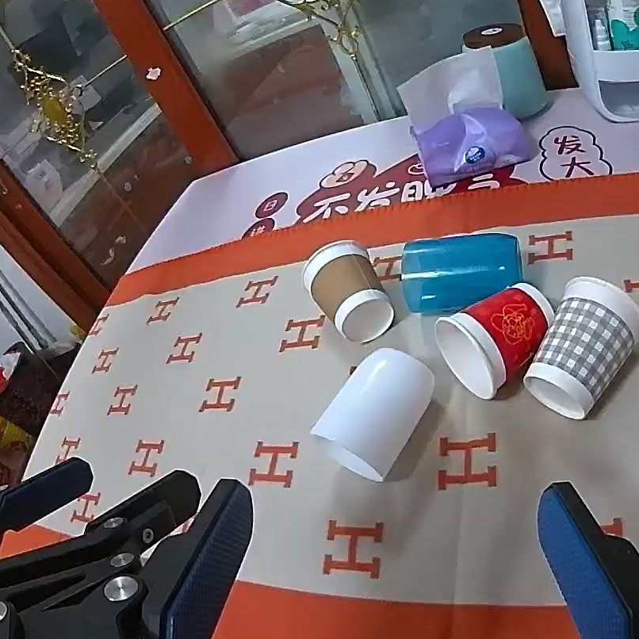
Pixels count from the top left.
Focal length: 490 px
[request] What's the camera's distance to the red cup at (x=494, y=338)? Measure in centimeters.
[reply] About 36.4 centimeters
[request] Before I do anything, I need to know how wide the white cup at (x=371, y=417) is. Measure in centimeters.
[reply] About 6.6 centimeters
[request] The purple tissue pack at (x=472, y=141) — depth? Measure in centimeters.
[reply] About 57.6 centimeters
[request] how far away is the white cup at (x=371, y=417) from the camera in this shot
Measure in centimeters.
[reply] About 37.0 centimeters
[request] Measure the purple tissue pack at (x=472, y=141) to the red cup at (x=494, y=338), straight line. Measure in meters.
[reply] About 0.346 meters
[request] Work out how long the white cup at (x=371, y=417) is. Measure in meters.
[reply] About 0.112 meters
